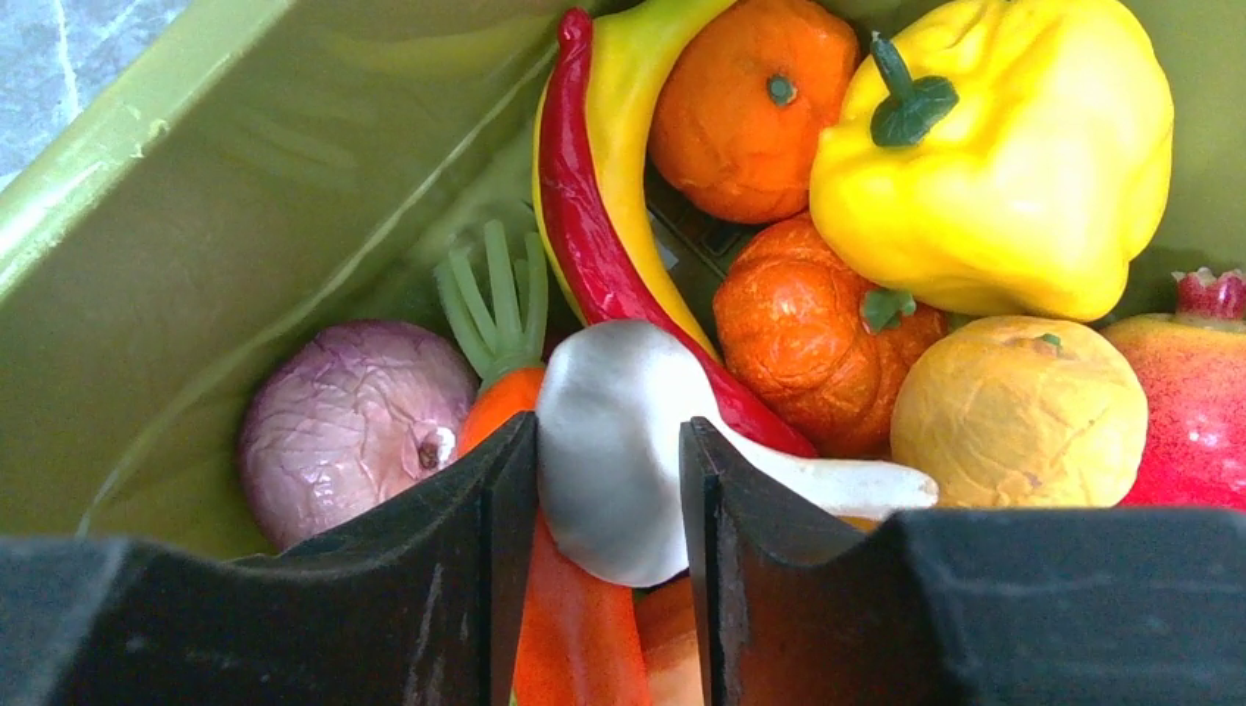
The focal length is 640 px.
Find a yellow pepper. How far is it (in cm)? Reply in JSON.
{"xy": [992, 165], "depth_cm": 13.6}
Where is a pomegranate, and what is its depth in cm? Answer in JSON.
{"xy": [1183, 346], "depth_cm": 16.8}
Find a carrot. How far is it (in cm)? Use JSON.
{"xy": [578, 658], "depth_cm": 13.6}
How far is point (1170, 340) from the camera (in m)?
0.171
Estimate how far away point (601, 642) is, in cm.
13.8
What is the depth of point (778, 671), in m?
0.061
